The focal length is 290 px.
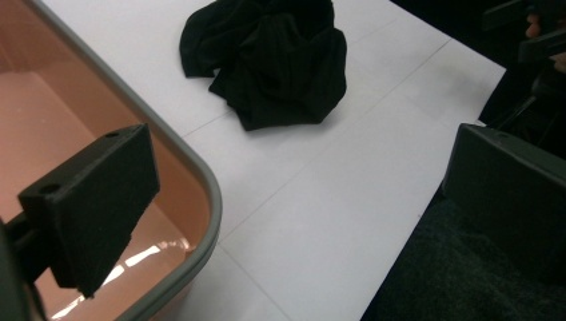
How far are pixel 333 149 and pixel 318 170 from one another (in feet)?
0.112

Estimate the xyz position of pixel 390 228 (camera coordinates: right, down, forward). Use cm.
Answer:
(9.4, 5.9, 25.3)

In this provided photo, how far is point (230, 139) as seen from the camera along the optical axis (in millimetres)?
262

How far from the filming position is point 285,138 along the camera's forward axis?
0.920 feet

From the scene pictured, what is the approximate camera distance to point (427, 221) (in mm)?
292

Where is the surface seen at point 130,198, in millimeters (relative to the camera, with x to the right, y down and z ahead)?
(-39, 10, 74)

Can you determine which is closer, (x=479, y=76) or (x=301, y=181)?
(x=301, y=181)

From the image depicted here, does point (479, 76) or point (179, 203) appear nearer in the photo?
point (179, 203)

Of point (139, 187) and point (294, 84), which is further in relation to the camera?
point (294, 84)

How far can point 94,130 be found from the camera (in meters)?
0.218

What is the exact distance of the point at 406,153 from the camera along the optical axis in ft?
1.037

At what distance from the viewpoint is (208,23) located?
1.049 feet

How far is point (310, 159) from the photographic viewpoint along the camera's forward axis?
27.3cm

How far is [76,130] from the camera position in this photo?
0.226m

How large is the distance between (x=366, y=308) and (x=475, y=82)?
0.415 meters

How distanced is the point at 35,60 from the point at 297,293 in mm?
276

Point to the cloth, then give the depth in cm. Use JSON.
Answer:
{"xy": [274, 60], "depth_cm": 24.7}

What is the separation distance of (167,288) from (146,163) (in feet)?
0.169
